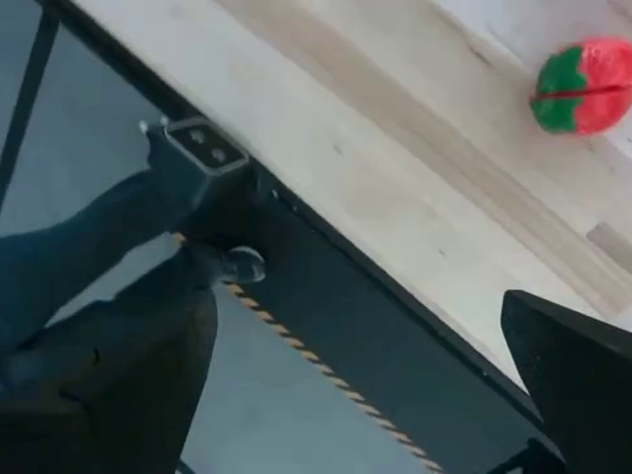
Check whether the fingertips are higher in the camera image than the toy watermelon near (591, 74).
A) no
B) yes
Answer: A
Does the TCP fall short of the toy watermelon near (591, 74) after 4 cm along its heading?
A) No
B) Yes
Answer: B
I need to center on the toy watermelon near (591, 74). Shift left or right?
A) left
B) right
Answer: B
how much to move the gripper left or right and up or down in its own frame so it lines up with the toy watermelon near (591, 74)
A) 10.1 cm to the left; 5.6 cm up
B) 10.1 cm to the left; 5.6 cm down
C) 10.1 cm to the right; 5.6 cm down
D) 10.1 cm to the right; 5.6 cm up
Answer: D
